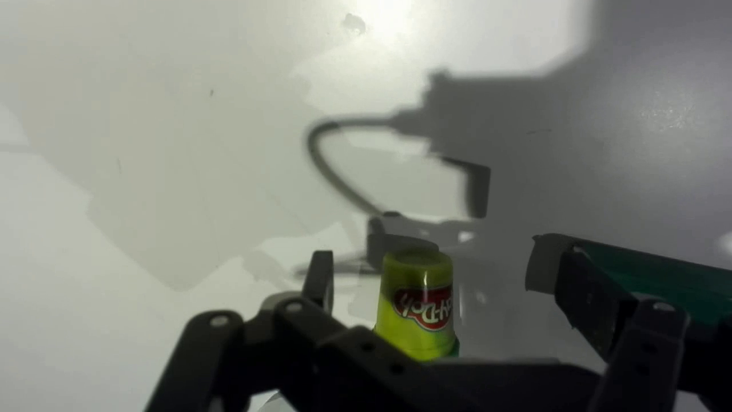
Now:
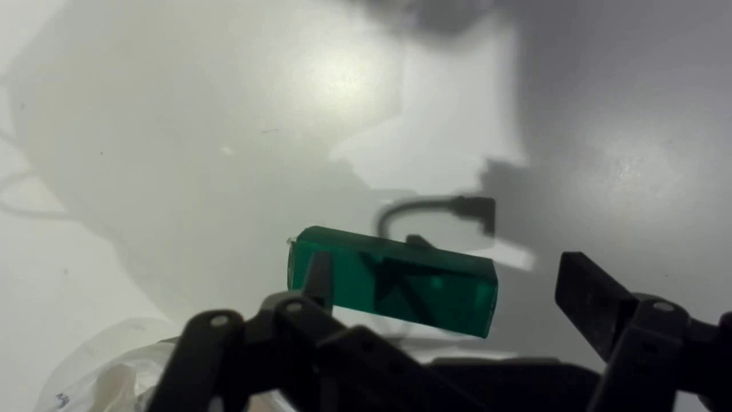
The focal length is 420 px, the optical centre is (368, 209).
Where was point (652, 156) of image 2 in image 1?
out of view
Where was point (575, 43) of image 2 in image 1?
out of view
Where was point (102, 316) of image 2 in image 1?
hidden
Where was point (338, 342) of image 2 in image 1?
on the gripper
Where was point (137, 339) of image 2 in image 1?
hidden
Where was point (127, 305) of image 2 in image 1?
hidden
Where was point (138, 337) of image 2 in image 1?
hidden
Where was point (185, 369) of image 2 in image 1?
on the gripper
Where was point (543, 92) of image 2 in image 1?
out of view
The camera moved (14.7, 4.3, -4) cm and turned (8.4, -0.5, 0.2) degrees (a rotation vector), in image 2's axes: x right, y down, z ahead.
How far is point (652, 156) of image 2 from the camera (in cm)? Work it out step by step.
In image 1: out of view, so can't triangulate
Depth by eye: about 22.3 cm
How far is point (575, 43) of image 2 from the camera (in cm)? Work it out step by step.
In image 1: out of view, so can't triangulate
Depth by eye: about 21.9 cm
